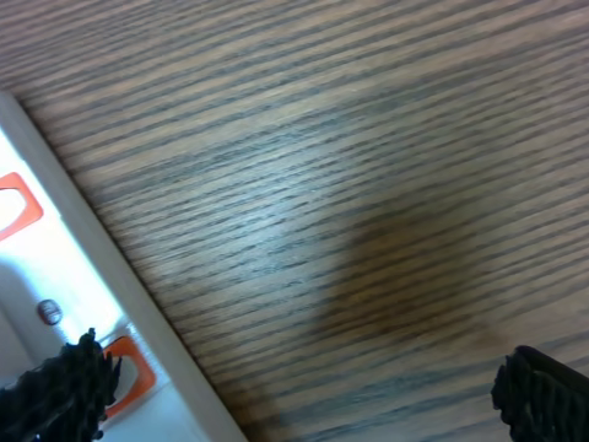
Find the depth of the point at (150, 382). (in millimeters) 107 mm.
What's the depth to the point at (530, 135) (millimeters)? 119 mm.
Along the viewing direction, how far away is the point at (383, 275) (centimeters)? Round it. 12 cm.
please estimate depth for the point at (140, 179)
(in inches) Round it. 5 in.
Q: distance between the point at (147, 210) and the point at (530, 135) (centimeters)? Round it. 12 cm.
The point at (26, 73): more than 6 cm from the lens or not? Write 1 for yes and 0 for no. 1
